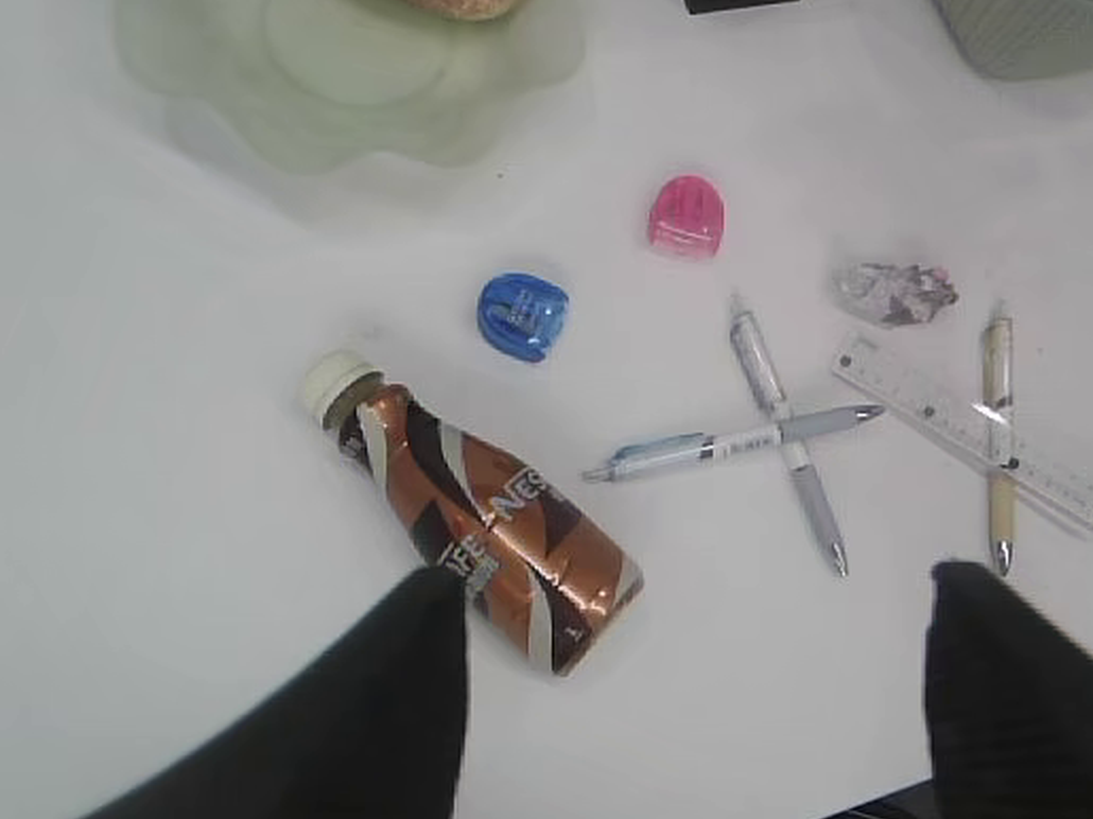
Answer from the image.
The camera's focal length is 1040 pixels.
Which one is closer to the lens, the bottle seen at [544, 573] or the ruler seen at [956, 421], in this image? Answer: The bottle
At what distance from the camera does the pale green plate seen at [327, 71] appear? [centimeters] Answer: 51.5 cm
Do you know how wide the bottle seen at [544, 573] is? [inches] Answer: 2.0 in
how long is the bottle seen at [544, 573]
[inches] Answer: 6.4 in
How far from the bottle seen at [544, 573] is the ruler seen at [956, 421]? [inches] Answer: 9.6 in
